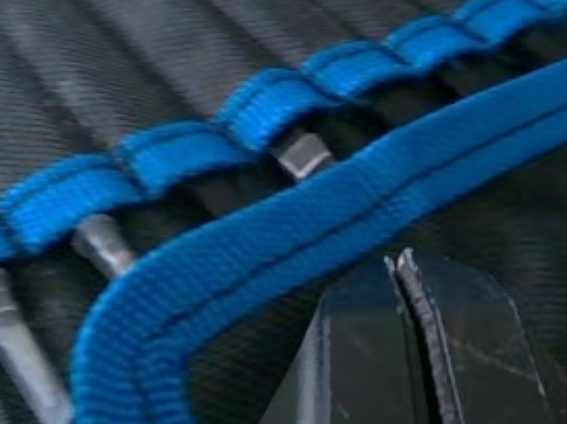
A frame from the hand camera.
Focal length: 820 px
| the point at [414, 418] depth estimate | 6.5 cm |
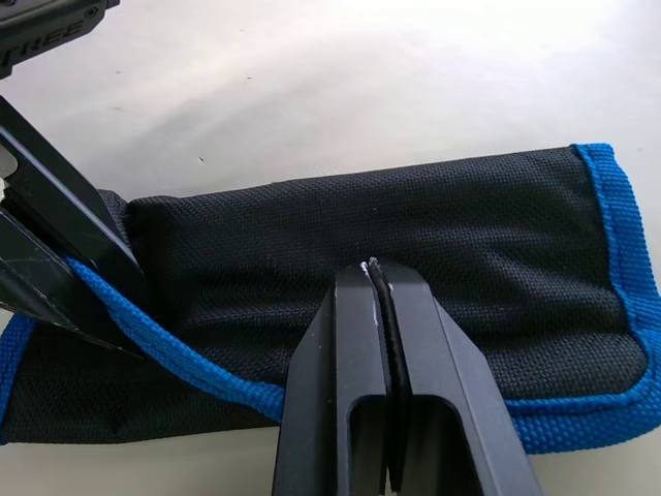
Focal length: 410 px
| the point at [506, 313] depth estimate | 9.7 cm |
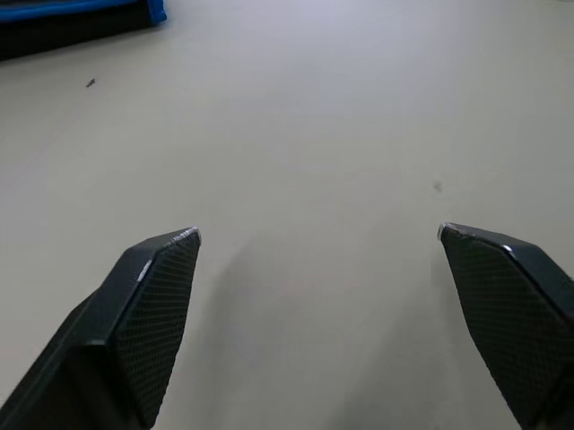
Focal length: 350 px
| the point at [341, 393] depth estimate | 9.2 cm |
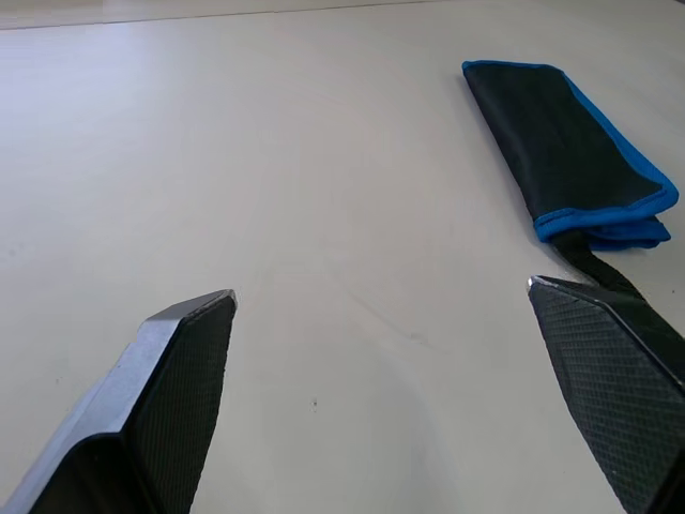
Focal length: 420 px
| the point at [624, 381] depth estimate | 6.8 cm |
